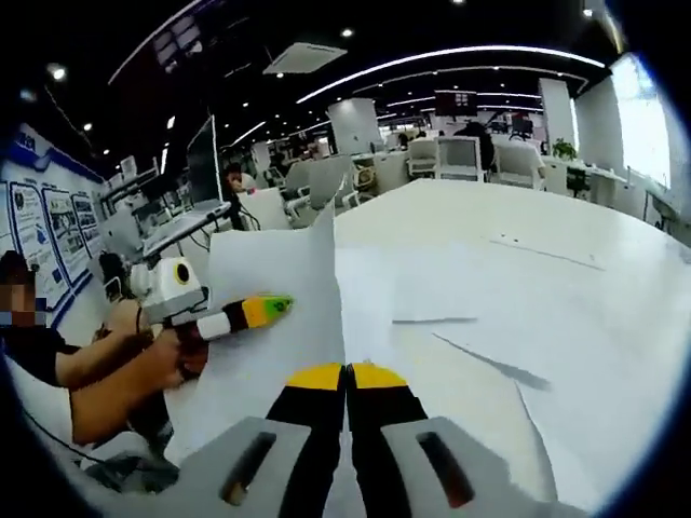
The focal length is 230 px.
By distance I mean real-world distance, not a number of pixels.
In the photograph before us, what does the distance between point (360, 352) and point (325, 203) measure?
6.416 feet

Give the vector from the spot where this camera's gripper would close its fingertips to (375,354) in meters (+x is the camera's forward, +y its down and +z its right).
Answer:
(0.100, 0.044, 0.020)

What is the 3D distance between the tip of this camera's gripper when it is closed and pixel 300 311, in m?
0.109

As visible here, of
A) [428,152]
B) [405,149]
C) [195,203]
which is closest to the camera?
[195,203]

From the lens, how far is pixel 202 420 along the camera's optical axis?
0.537ft

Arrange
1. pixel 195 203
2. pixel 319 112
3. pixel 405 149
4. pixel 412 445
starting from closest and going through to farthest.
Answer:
1. pixel 412 445
2. pixel 195 203
3. pixel 405 149
4. pixel 319 112

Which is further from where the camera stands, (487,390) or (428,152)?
(428,152)

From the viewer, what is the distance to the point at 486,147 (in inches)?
69.83

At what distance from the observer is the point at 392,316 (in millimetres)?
275

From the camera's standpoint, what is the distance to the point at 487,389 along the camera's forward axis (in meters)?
0.155

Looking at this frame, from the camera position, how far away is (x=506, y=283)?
10.70 inches

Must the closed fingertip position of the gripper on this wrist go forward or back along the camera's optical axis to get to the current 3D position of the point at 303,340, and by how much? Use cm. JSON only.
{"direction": "forward", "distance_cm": 8.5}

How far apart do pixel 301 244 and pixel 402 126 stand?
243.40 inches

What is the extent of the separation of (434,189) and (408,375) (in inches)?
30.82

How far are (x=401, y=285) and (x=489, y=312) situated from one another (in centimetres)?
13.5

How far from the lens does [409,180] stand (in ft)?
11.817

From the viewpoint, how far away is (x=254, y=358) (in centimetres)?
22.1

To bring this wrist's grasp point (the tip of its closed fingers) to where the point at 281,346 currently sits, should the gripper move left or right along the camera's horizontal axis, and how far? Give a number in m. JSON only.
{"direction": "left", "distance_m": 0.078}

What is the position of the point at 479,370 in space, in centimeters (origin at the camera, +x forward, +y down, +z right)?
(17.5, 10.7, 13.1)

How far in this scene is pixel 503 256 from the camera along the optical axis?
1.085 feet

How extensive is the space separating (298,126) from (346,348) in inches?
240.05

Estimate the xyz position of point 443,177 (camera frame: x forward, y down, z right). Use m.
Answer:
(1.986, -0.833, 0.960)

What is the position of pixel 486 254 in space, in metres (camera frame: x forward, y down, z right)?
(0.351, -0.014, 0.251)

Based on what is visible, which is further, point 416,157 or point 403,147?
point 403,147

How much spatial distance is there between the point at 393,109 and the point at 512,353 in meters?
6.607

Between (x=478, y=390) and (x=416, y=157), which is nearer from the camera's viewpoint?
(x=478, y=390)

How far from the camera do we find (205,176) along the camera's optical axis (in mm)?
521
